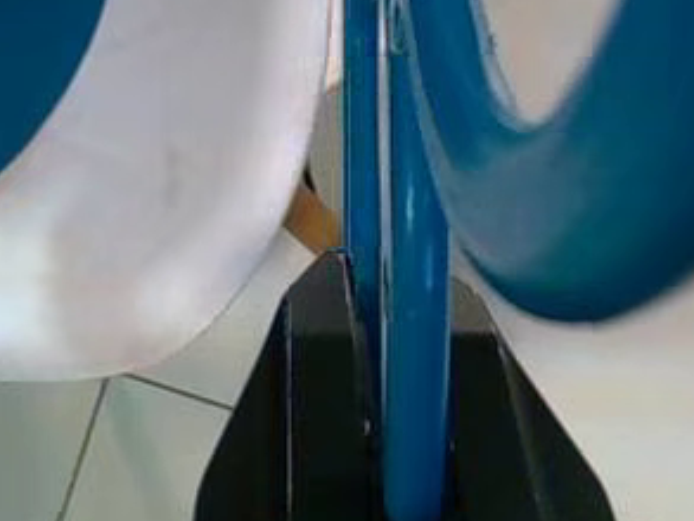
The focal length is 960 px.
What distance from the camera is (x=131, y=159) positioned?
1.252ft

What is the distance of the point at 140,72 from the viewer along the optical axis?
38.7 centimetres

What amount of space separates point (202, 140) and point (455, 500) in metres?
0.302

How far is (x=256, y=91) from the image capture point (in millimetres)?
346

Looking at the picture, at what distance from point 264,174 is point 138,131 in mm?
68

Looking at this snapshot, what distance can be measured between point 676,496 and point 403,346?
643mm

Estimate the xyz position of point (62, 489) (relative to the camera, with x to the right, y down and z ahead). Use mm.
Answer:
(-241, 192, 837)

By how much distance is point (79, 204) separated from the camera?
39.4 cm

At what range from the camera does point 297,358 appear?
0.082 meters

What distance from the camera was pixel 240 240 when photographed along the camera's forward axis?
0.350 meters

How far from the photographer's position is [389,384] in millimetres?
71

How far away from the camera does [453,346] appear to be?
81 mm

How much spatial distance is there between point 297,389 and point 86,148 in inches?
13.37

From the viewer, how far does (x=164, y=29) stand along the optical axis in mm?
382

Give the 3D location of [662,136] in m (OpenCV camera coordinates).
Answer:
(0.014, -0.006, 0.044)

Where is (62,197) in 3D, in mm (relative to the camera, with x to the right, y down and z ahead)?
(-118, -27, 400)
